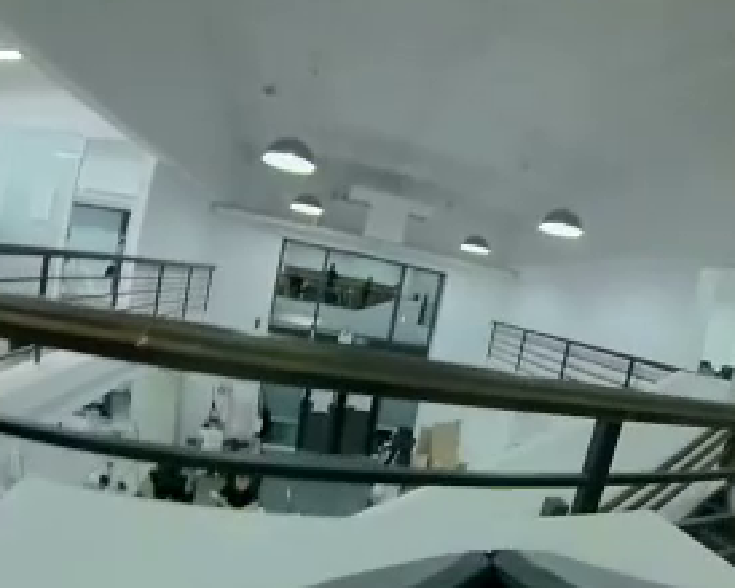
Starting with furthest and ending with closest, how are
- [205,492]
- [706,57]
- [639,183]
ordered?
[205,492]
[639,183]
[706,57]

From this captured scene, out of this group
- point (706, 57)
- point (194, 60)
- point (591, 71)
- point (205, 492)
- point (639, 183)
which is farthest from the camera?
point (205, 492)

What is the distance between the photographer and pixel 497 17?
3.124 m

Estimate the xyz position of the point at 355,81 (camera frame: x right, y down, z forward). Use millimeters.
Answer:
(-217, -2357, 4492)

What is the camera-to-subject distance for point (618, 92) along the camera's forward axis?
338.1 cm

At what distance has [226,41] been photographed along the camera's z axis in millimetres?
3956

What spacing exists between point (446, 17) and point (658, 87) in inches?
81.21

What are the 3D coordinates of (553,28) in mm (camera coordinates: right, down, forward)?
(1433, -2373, 3020)

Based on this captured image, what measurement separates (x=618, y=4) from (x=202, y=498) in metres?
7.198

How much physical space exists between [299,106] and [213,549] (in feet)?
17.335

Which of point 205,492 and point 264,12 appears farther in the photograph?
point 205,492

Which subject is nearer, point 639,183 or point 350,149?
point 639,183

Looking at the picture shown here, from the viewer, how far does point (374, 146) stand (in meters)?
5.903

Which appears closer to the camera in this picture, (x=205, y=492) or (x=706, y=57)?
(x=706, y=57)

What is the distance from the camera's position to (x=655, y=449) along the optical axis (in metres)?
2.570

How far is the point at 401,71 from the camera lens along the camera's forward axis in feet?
13.705

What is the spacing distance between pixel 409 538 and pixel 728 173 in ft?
16.959

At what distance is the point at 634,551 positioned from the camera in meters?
0.541

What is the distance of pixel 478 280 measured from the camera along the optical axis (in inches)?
285.18

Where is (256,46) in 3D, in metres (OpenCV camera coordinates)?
(-1.209, -2.471, 4.016)

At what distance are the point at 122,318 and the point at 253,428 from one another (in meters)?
7.858

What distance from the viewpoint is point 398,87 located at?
4.471 metres

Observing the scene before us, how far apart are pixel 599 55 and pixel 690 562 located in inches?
157.84
